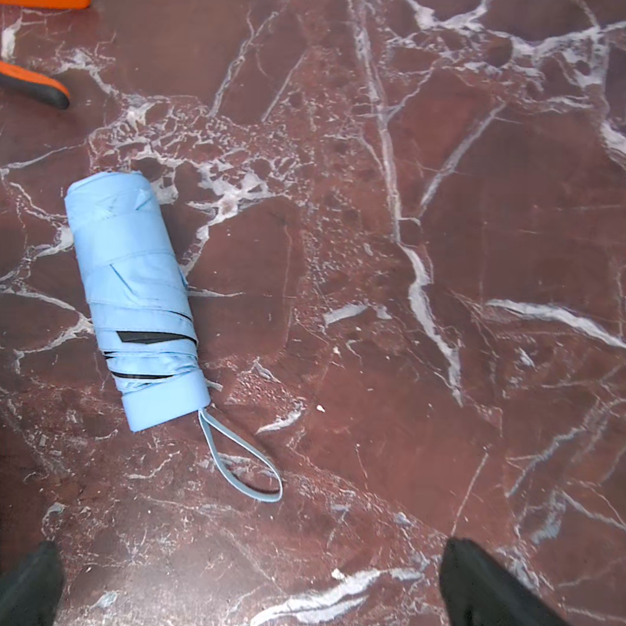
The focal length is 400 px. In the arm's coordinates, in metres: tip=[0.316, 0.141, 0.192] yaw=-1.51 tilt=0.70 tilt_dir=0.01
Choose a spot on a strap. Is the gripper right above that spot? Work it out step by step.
Strap: at (270, 497)
Going straight down, the gripper lands at: (247, 479)
Gap right in the image ≈ 0.015 m
Gap up in the image ≈ -0.010 m
Image right, in the arm's axes = (cos(yaw), sin(yaw)) = (cos(-1.51), sin(-1.51)) = (0.061, -0.998)
Image up, in the arm's axes = (-sin(yaw), cos(yaw)) = (0.998, 0.061)
Move = gap right · image right + gap up · image up = 0.015 · (0.061, -0.998) + (-0.010) · (0.998, 0.061) = (-0.009, -0.016) m
Target = tip + move = (0.316, 0.141) + (-0.009, -0.016) = (0.307, 0.125) m
Distance to move = √((-0.009)² + (-0.016)²) = 0.018 m
Lined up (within 0.02 m)? 0.018 < 0.02, so yes
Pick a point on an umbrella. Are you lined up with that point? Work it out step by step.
Umbrella: at (132, 276)
Going straight down, the gripper lands at: (247, 479)
Gap right in the image ≈ -0.074 m
Gap up in the image ≈ 0.118 m
Image right, in the arm's axes = (cos(yaw), sin(yaw)) = (cos(-1.51), sin(-1.51)) = (0.061, -0.998)
Image up, in the arm's axes = (-sin(yaw), cos(yaw)) = (0.998, 0.061)
Move = gap right · image right + gap up · image up = -0.074 · (0.061, -0.998) + 0.118 · (0.998, 0.061) = (0.113, 0.081) m
Target = tip + move = (0.316, 0.141) + (0.113, 0.081) = (0.429, 0.222) m
Distance to move = √(0.113² + 0.081²) = 0.139 m
Lined up (within 0.02 m)? 0.139 ≥ 0.02, so no
